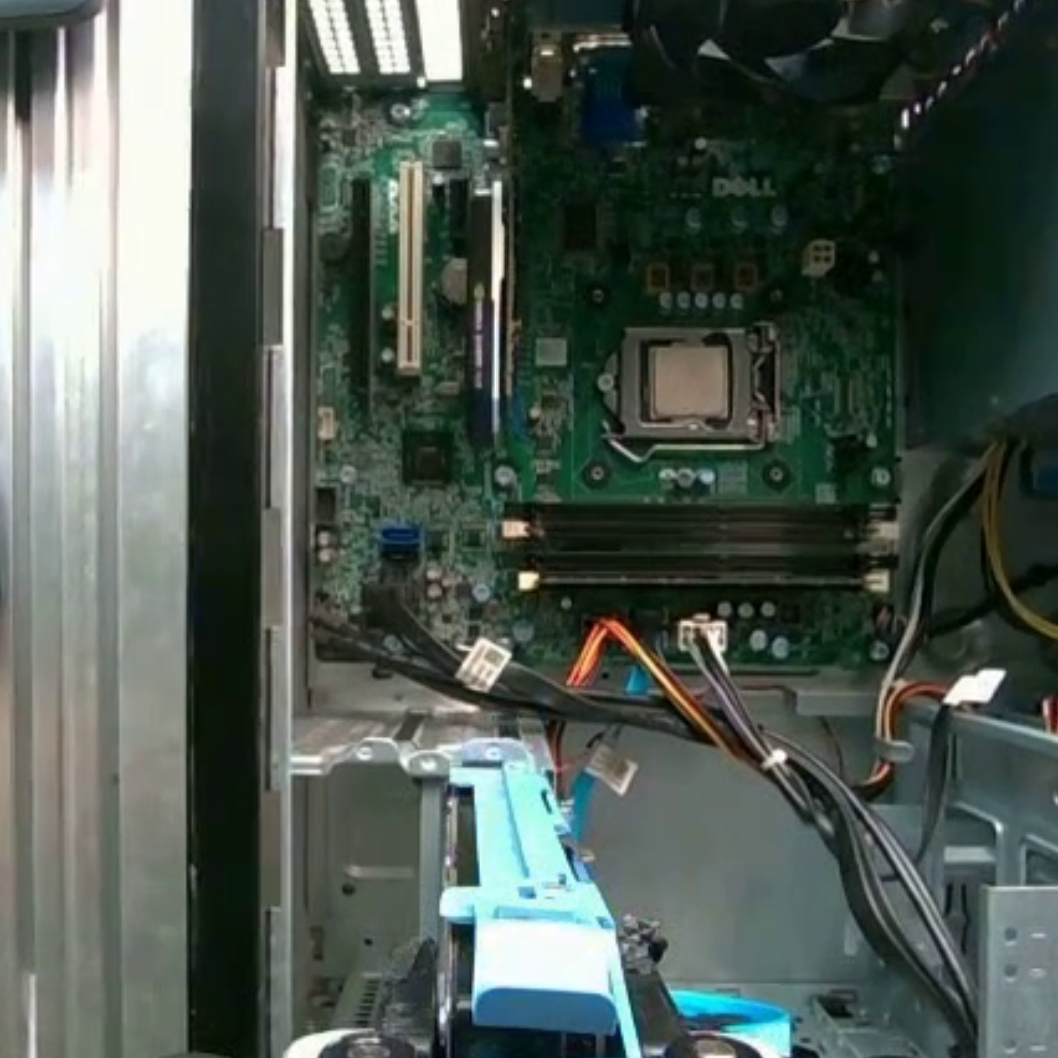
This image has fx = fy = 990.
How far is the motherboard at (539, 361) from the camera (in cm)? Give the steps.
True span ≈ 24.5 cm
Opposite edges: (313, 360), (894, 364)
Apparent span = √((894 − 313)² + (364 − 360)²) = 581 px
Distance = focal length × true span / apparent span = 990 × 24.5 / 581 = 41.7 cm
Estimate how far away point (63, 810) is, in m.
0.438
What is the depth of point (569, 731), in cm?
37.0
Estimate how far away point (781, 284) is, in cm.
41.0
